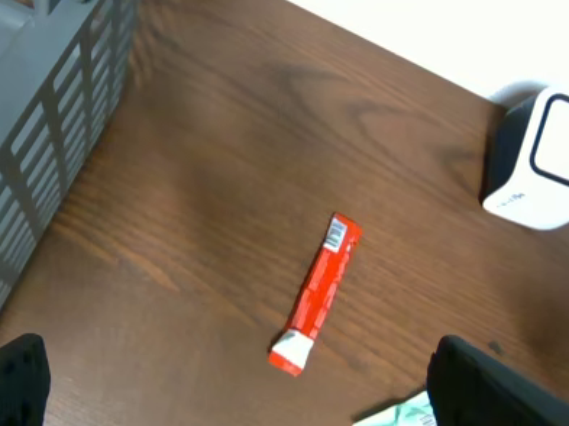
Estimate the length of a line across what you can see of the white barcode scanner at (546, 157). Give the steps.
Physical size ≈ 13.6 cm
Edge pixels: (524, 225), (567, 96)
Size in the image = √((567 - 524)² + (225 - 96)²) = 136 px
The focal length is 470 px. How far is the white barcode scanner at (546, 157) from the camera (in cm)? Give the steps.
Distance = focal length × physical size / size in the image = 470 × 13.6 / 136 = 47.0 cm
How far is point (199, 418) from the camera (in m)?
0.382
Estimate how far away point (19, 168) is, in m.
0.224
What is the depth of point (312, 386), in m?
0.408
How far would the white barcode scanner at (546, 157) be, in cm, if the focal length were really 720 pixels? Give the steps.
Distance = focal length × physical size / size in the image = 720 × 13.6 / 136 = 72.0 cm
